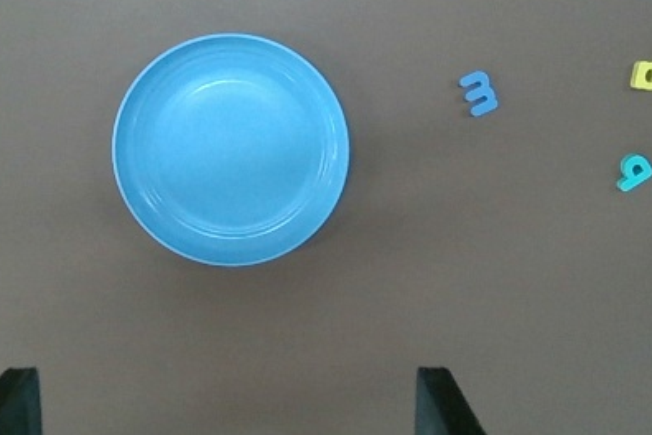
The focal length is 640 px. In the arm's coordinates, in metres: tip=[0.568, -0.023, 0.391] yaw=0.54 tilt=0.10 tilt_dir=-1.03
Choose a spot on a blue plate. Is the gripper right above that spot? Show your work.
Blue plate: at (229, 142)
Going straight down, the gripper lands at: (258, 129)
Error right in the image ≈ -0.025 m
Error up in the image ≈ -0.011 m
Image right, in the arm's axes = (cos(yaw), sin(yaw)) = (cos(0.54), sin(0.54)) = (0.858, 0.514)
Image up, in the arm's axes = (-sin(yaw), cos(yaw)) = (-0.514, 0.858)
Move = error right × image right + error up × image up = -0.025 × (0.858, 0.514) + (-0.011) × (-0.514, 0.858) = (-0.016, -0.022) m
Target = tip + move = (0.568, -0.023) + (-0.016, -0.022) = (0.552, -0.045) m
Length of the move = √((-0.016)² + (-0.022)²) = 0.027 m
Lined up (within 0.02 m)? 0.027 ≥ 0.02, so no
